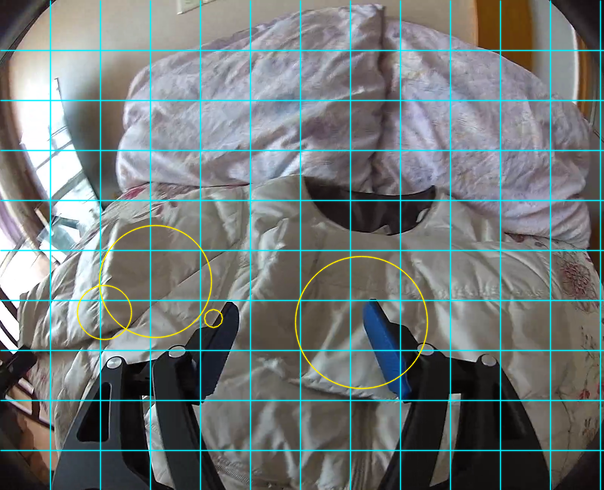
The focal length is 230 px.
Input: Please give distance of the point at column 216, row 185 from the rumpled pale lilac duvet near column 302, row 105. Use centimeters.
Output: about 21.3 centimeters
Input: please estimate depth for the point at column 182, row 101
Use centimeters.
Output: about 37.0 centimeters
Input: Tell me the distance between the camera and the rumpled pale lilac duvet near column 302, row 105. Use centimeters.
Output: about 32.0 centimeters
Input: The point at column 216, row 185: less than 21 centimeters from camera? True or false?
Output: false
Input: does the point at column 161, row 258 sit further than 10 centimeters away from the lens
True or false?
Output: true
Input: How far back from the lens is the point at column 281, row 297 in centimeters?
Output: about 17.2 centimeters
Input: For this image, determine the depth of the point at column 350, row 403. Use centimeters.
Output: about 13.5 centimeters
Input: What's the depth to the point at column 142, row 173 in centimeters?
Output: about 43.5 centimeters
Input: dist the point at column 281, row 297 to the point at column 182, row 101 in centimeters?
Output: about 45.6 centimeters
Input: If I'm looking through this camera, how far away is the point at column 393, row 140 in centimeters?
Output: about 32.7 centimeters
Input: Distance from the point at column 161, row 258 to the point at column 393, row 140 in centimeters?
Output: about 38.2 centimeters
